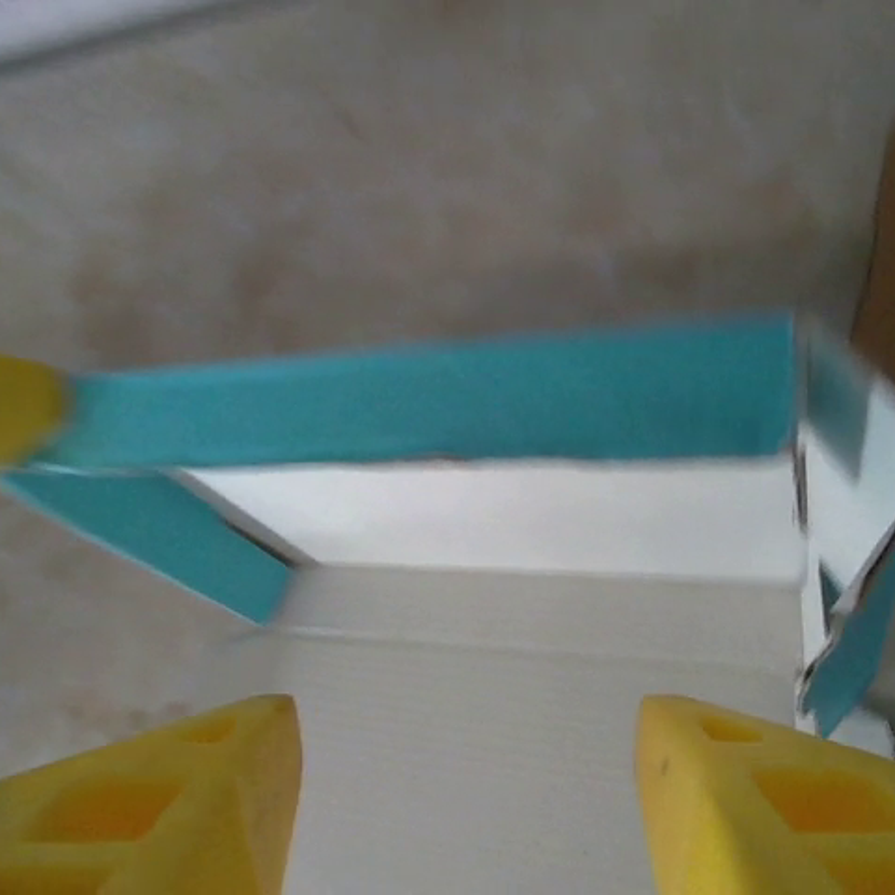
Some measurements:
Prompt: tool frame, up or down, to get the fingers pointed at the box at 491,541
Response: down

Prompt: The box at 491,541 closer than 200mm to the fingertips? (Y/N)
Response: Y

